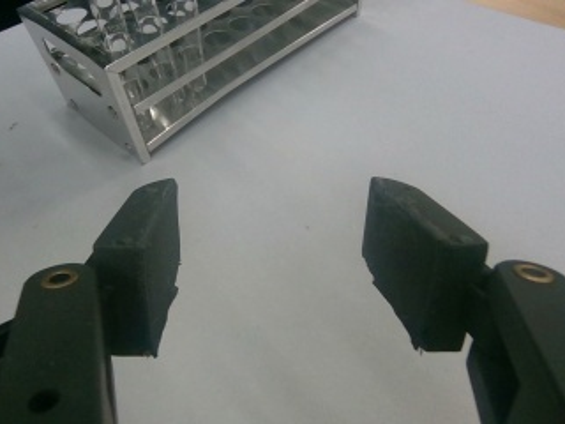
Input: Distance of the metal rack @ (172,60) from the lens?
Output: The depth is 22.3 cm.
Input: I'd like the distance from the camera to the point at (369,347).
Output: It's 17.8 cm away.
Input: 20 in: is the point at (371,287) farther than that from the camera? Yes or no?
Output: no
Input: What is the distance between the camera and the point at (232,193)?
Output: Roughly 23.1 cm from the viewpoint.
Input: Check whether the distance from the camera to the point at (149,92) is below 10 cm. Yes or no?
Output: no
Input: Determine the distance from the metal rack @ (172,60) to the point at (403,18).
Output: 22.7 cm
